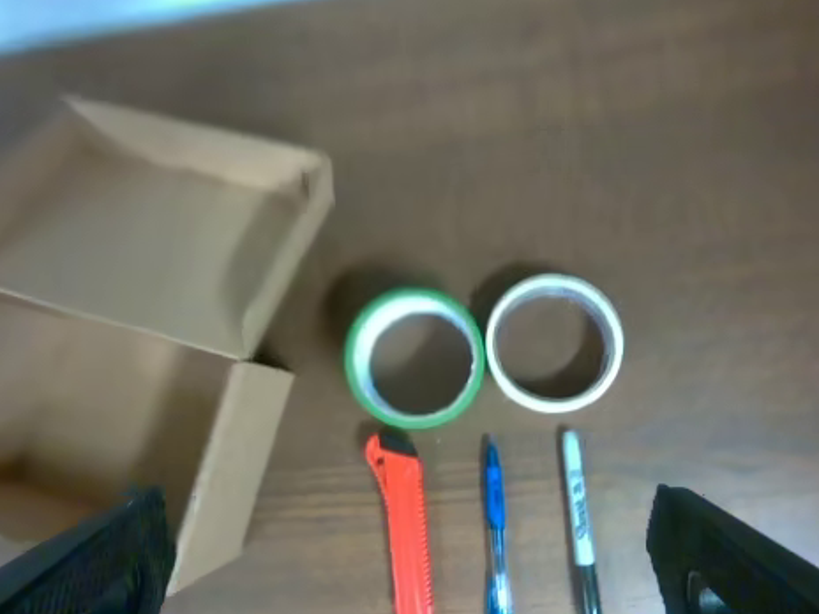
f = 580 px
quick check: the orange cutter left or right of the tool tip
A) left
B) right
A
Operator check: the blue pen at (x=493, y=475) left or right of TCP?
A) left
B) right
B
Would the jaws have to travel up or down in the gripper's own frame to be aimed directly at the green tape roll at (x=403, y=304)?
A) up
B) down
B
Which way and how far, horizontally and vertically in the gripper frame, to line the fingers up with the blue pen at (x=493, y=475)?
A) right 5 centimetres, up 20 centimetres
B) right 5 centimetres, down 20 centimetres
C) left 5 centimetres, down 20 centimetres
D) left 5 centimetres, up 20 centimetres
B
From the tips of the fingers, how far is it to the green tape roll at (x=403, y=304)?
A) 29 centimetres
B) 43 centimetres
A
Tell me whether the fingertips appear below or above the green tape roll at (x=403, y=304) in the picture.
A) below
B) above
A
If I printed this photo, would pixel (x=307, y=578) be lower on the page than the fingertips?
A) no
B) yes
B
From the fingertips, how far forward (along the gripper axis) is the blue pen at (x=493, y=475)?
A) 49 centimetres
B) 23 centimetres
B
